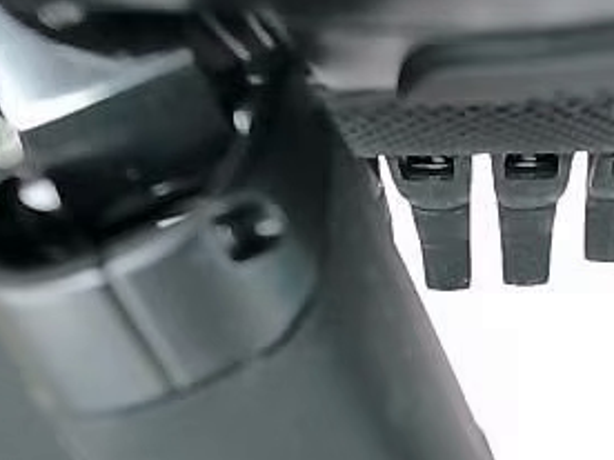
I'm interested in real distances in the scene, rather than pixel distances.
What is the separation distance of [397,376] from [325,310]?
1.2cm

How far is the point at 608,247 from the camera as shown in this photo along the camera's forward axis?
0.505 feet

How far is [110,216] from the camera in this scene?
2.46 inches

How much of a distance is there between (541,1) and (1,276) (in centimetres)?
4.7

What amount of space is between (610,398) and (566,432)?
0.049 m

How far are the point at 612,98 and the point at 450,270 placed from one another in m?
0.105

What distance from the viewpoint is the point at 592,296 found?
535 millimetres

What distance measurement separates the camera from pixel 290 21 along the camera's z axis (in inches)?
2.35

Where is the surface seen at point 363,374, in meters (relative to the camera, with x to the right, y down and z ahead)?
(0.005, 0.013, 0.062)

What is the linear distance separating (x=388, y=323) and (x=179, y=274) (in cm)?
2.0

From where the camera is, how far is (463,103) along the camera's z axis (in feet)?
0.239

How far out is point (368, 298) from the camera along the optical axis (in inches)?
2.47

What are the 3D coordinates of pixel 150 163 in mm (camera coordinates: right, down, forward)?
(-13, -5, 63)

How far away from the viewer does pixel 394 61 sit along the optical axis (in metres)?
0.064

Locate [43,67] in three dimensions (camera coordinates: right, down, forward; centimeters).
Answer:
(-2.0, -1.2, 6.3)

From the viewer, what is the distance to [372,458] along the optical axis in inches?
2.52

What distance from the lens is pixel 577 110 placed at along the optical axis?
7.4 cm
